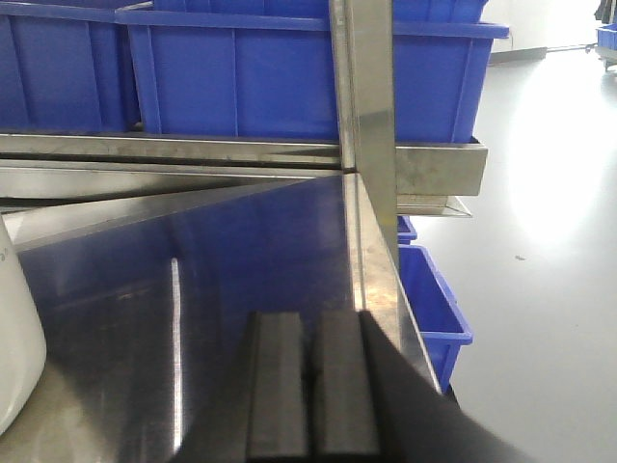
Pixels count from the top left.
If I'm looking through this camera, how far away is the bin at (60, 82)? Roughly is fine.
About 65 cm from the camera.
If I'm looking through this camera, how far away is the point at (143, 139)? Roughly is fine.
About 60 cm from the camera.
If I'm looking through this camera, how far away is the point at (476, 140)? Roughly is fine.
About 65 cm from the camera.
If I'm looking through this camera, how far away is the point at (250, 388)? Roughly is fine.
About 8 cm from the camera.
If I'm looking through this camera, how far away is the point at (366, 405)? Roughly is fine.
About 8 cm from the camera.
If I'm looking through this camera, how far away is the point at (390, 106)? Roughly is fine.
About 53 cm from the camera.
